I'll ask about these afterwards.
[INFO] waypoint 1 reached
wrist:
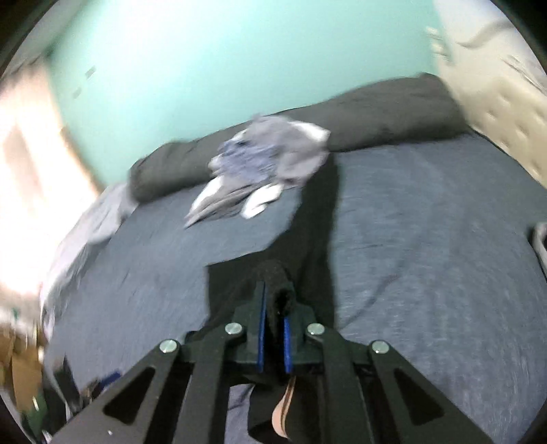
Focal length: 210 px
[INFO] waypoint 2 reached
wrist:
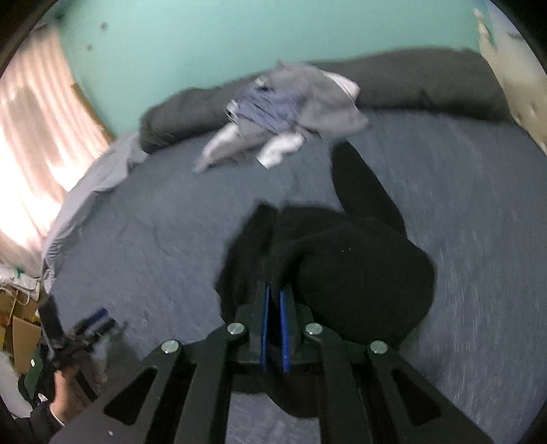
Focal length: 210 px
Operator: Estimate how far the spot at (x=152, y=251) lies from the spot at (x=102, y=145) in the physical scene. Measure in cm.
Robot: 175.7
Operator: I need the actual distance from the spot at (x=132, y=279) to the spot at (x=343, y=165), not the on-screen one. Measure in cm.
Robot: 53.8
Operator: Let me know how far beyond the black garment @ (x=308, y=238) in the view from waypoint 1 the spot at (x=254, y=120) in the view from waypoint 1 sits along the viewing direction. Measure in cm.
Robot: 35.8
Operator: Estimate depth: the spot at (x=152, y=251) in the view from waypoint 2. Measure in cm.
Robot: 45.0
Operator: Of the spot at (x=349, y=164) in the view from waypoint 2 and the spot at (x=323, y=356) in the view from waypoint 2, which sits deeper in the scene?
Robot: spot at (x=349, y=164) in the view from waypoint 2
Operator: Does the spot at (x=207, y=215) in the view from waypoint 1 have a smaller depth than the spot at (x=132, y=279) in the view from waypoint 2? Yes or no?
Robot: No
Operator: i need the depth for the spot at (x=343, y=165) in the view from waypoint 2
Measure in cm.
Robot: 39.3
